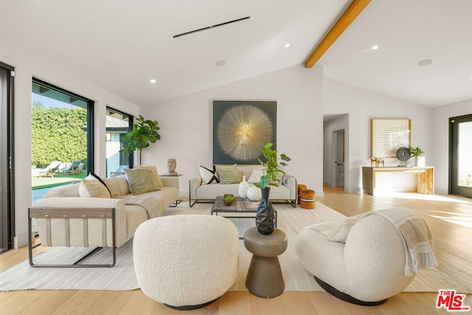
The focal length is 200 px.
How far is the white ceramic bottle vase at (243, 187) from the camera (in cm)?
330.9
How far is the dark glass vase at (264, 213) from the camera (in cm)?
152.7
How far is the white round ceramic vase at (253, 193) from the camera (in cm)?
308.2
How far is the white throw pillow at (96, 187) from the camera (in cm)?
217.0
